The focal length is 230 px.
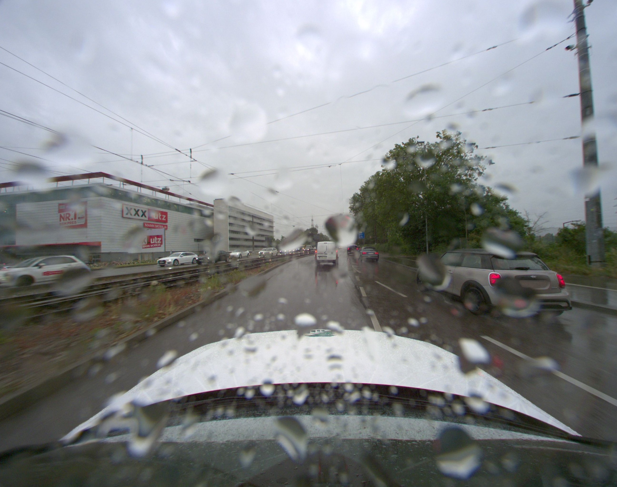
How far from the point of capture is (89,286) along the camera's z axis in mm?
12063

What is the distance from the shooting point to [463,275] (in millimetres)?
5385

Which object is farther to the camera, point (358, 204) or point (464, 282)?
point (358, 204)

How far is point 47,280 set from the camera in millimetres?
11855

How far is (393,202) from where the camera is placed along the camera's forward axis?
28566 millimetres

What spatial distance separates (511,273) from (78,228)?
4037 inches

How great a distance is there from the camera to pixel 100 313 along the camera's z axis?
5941mm

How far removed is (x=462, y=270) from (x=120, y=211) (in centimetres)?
9815

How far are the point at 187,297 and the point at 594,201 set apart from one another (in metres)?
15.7

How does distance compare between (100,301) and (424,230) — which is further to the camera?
(424,230)

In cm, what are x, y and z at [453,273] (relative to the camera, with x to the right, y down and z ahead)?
(354, 78, 579)

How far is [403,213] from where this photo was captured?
96.5ft

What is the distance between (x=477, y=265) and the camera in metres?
5.23

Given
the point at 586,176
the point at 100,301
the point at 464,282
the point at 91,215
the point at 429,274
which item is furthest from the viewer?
the point at 91,215

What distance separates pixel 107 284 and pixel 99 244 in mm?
79208

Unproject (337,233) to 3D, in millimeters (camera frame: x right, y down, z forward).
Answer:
(1745, -620, 16323)

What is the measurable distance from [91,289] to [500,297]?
15.5 meters

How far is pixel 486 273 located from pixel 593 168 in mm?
9965

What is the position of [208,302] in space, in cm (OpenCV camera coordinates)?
(-265, 151, 584)

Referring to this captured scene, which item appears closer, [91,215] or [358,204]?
[358,204]

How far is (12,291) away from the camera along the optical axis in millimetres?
9898

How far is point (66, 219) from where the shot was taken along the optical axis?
7291 cm

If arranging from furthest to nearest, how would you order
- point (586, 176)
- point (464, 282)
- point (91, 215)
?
point (91, 215) > point (586, 176) > point (464, 282)
